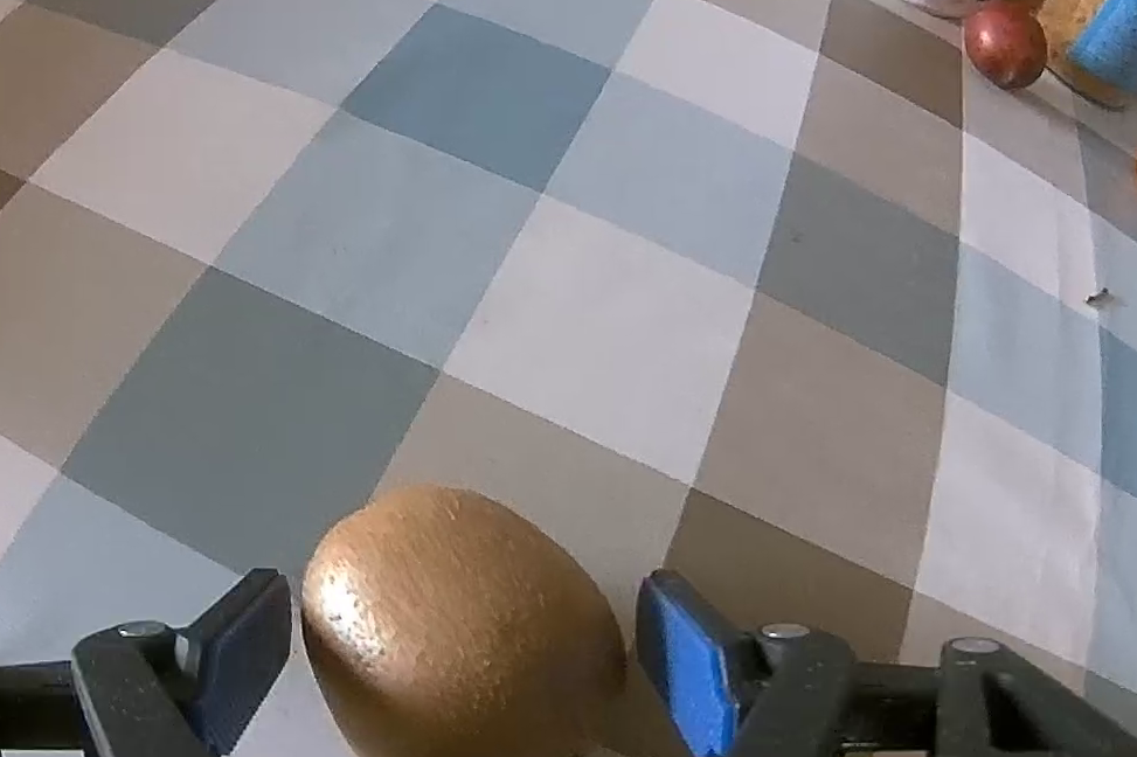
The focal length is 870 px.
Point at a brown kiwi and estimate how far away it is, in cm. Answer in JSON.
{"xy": [466, 653], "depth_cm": 12.4}
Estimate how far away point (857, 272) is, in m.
0.243
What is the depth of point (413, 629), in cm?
12.6
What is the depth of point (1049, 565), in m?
0.202
